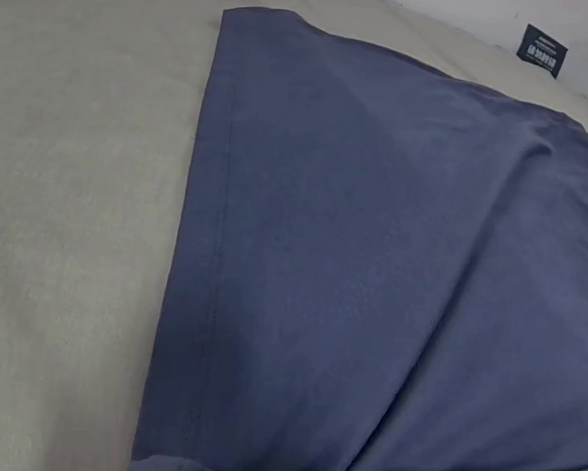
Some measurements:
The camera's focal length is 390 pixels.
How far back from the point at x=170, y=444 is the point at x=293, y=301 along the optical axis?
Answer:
0.062 m
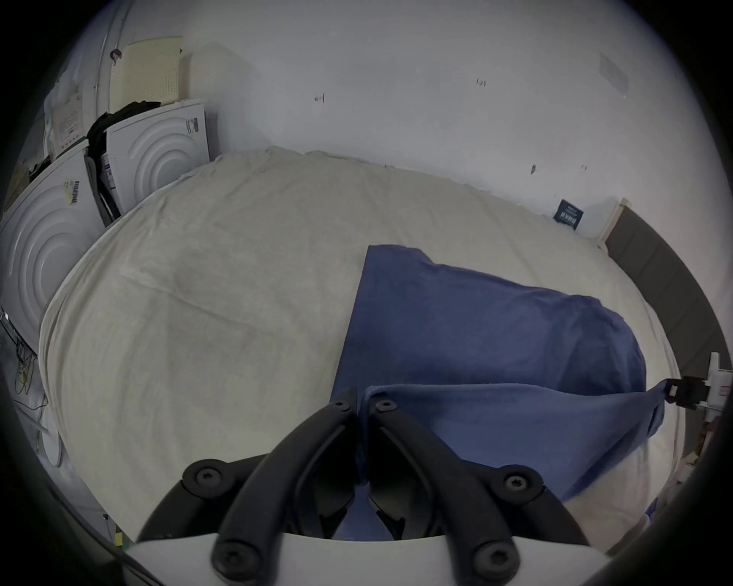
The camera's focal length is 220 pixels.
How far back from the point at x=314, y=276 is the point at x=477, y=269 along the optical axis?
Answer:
0.055 m
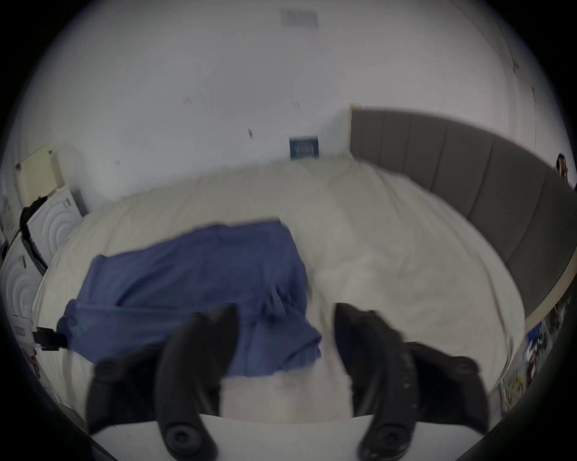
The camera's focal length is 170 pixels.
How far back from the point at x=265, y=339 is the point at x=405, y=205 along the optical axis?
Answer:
0.206 m
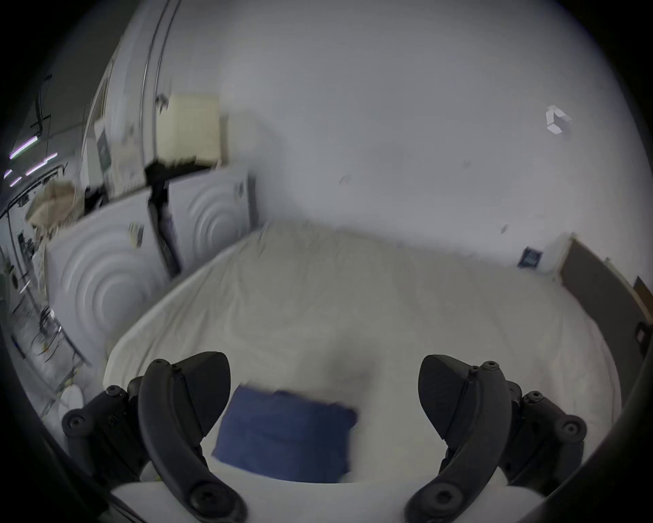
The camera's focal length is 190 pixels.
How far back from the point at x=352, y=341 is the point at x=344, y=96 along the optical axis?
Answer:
0.336 m
